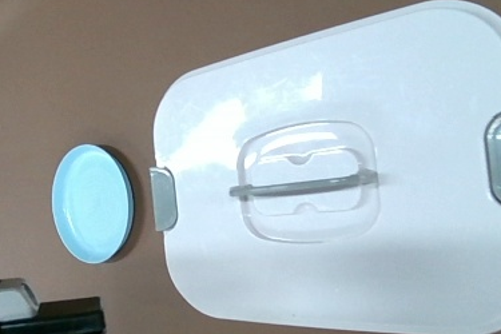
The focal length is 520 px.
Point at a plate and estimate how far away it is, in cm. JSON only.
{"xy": [91, 189], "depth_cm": 81.4}
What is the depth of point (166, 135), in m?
0.513
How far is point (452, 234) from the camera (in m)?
0.354
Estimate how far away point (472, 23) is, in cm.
33.9
